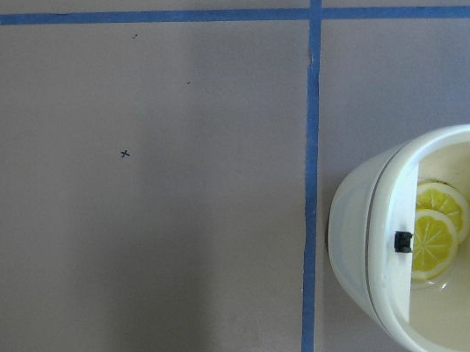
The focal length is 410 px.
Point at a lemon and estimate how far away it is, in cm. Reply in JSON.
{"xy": [435, 239], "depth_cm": 34.5}
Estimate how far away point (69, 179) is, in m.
0.376
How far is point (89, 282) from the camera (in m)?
0.375
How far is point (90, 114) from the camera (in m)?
0.375
